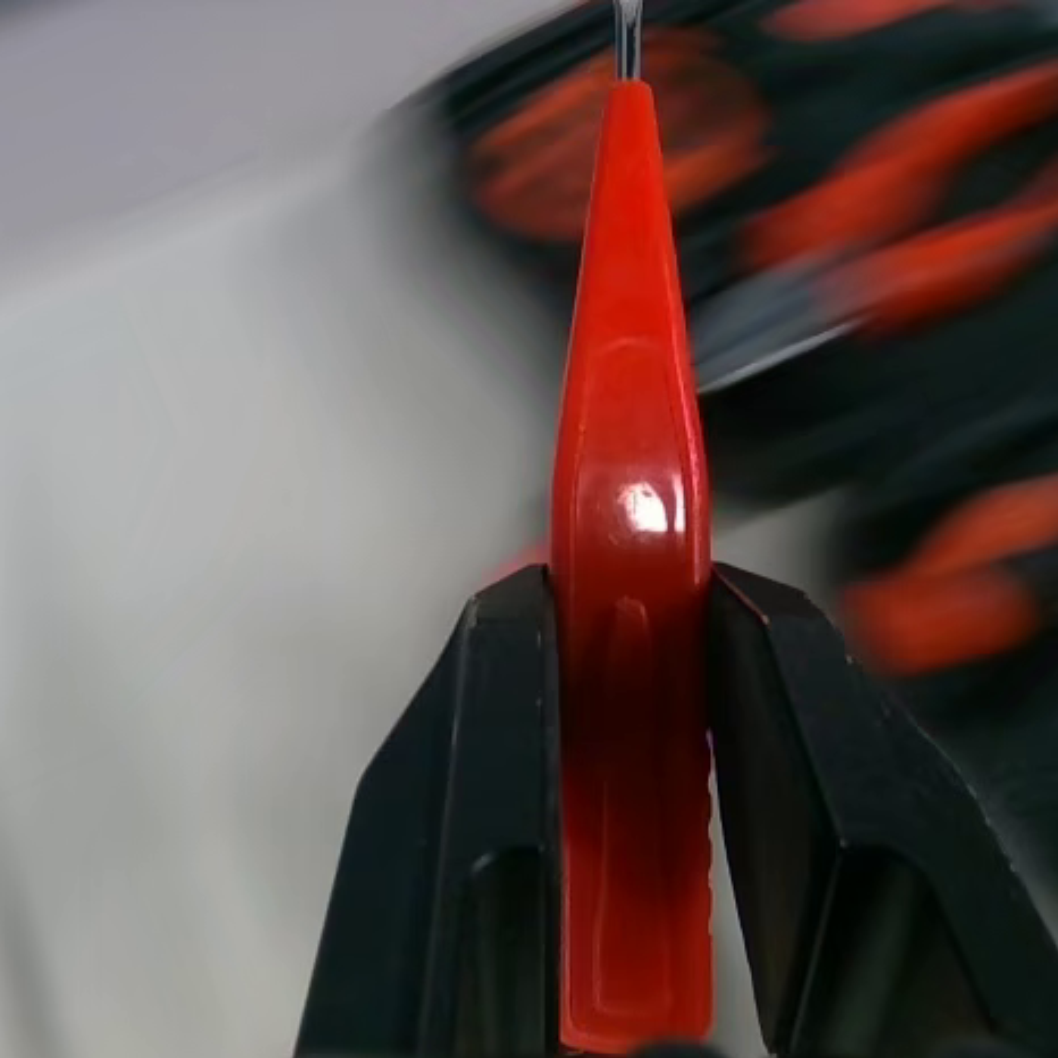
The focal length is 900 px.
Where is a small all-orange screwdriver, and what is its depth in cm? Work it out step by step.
Pixel: (627, 682)
Edges: (550, 527), (709, 527)
Apparent size = 709 − 550 = 159 px
Physical size ≈ 1.6 cm
Depth = focal length × physical size ÷ apparent size = 900 × 1.6 ÷ 159 = 9.1 cm
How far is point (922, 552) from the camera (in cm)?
16.2
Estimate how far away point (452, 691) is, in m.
0.07
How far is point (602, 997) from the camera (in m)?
0.09
